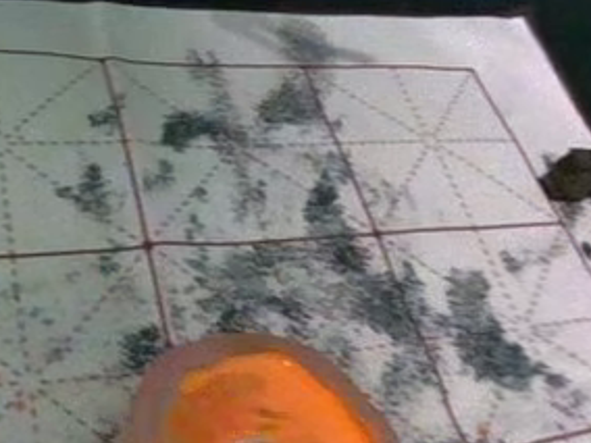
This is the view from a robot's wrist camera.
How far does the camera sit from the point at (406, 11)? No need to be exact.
0.45 m
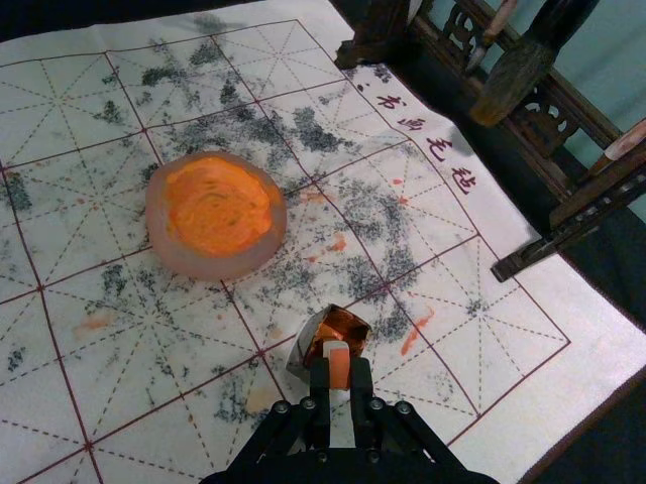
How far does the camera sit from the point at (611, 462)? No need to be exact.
0.24 m
